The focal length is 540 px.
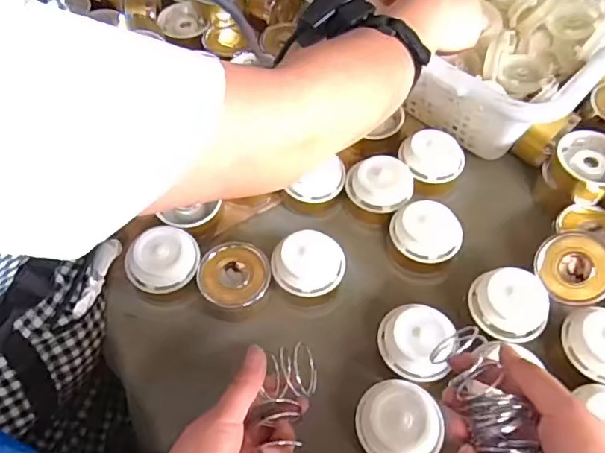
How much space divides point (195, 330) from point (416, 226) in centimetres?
22.9

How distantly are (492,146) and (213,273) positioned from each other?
32.6 cm

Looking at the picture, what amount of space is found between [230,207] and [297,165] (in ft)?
0.772

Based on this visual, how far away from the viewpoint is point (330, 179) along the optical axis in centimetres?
55.0

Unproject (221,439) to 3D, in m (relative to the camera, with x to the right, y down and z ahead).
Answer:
(-0.052, 0.137, 0.347)

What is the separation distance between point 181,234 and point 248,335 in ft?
0.370

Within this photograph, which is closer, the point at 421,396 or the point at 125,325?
the point at 421,396

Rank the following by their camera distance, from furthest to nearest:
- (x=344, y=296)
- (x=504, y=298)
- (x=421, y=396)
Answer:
(x=344, y=296) → (x=504, y=298) → (x=421, y=396)

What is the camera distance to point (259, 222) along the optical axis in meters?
0.576

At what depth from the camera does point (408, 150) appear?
0.569 m

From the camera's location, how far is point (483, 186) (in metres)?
0.595

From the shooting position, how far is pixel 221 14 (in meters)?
0.684

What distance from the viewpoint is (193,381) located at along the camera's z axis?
1.570ft

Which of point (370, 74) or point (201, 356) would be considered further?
point (201, 356)

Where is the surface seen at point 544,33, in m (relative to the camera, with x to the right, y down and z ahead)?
(0.283, -0.225, 0.633)

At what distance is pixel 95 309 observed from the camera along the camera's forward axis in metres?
0.487

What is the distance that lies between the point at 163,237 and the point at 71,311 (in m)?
0.101

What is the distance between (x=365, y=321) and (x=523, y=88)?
0.319 meters

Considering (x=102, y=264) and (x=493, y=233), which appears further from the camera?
(x=493, y=233)

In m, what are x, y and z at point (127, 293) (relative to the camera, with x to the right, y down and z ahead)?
(-0.168, 0.064, 0.515)

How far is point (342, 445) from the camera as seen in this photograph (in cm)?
45.2

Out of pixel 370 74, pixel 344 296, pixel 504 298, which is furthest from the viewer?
pixel 344 296

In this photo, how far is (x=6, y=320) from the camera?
0.436 metres
